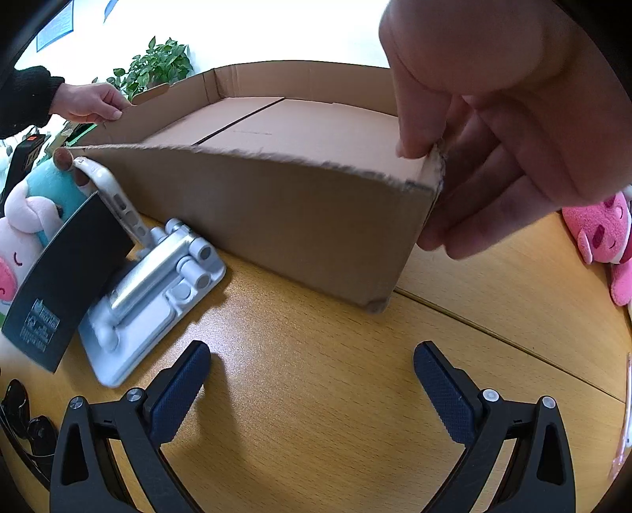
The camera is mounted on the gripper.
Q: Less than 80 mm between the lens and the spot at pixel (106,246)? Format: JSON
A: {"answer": false}
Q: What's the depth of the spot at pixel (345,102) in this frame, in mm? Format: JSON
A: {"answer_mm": 321}
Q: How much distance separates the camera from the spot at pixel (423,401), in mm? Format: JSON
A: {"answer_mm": 116}
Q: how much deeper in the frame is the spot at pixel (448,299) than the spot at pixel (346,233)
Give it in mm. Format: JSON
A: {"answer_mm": 58}
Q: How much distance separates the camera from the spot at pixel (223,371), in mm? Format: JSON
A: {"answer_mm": 127}
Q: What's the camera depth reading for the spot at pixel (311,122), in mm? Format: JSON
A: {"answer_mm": 280}
